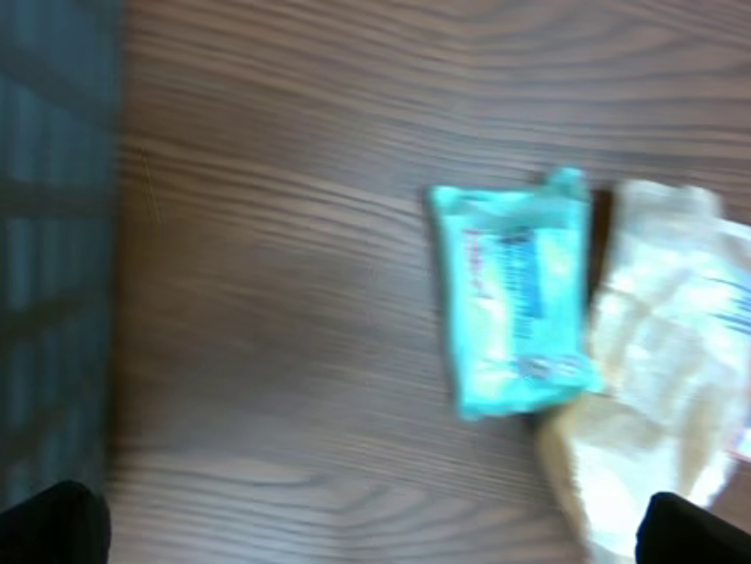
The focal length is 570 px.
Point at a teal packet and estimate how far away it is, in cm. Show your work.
Location: (515, 233)
Edge pixels: (509, 192), (537, 409)
Size in the image = √((537 - 509)² + (409 - 192)²) = 219 px
True size ≈ 11.7 cm
Distance from the camera = focal length × true size / size in the image = 570 × 11.7 / 219 = 30.5 cm
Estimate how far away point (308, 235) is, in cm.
30.6
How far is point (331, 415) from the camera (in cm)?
32.4
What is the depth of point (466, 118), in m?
0.302
